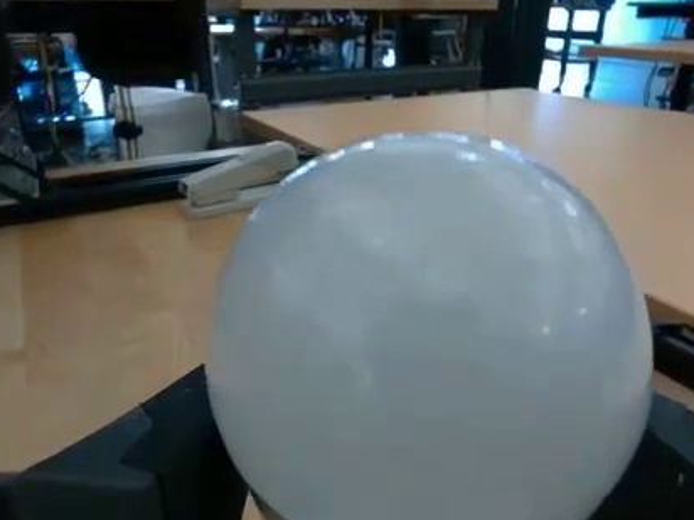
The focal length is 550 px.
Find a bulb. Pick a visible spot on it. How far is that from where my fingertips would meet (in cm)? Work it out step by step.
Where the fingertips would meet: pixel (392, 355), depth ≈ 10.9 cm
Bulb: pixel (428, 369), depth ≈ 6.0 cm
Forward = object depth - fingertip depth = 6.0 - 10.9 = -4.9 cm
Right of the fingertips ≈ -0.1 cm
Down from the fingertips ≈ -0.7 cm
Total distance = sqrt(forward^2 + right^2 + down^2) = sqrt((-4.9)^2 + (-0.1)^2 + (-0.7)^2) = 5.0 cm
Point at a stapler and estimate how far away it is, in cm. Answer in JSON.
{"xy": [226, 187], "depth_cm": 52.0}
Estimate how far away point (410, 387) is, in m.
0.060
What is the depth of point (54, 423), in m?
0.245
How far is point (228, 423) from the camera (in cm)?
7.2
